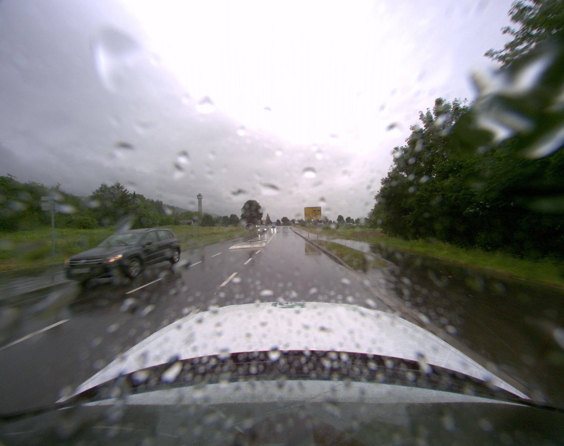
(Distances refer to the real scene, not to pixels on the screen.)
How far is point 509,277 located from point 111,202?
309 ft

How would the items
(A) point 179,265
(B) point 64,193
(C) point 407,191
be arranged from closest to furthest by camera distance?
(A) point 179,265 → (C) point 407,191 → (B) point 64,193

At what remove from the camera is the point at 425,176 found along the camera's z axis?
1812 cm

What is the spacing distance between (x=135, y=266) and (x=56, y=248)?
1166 centimetres

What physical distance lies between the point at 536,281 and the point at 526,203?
9.41 meters

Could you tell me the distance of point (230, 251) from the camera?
1457 cm

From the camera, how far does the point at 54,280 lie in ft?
36.4

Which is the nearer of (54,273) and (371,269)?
(371,269)

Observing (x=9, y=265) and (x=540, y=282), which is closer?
(x=540, y=282)

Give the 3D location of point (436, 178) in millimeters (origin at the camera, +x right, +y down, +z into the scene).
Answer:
(10636, -3016, 14900)

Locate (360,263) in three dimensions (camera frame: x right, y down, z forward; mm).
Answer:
(2664, 1484, 7535)

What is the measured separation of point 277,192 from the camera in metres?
45.6

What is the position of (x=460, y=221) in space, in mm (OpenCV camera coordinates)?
(14014, -52, 16991)

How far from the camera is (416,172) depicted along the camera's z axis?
693 inches

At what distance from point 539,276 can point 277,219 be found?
41.6 meters

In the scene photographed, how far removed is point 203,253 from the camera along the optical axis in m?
13.0

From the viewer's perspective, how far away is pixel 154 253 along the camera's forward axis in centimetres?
795

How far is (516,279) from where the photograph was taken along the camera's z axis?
5.83 metres

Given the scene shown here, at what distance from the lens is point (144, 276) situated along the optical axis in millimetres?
7455

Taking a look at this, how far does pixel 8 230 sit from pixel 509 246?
7236 cm

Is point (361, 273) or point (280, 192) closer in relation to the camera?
point (361, 273)

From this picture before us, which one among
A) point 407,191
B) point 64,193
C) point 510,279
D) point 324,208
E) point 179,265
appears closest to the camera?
point 510,279

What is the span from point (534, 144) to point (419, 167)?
11630 millimetres
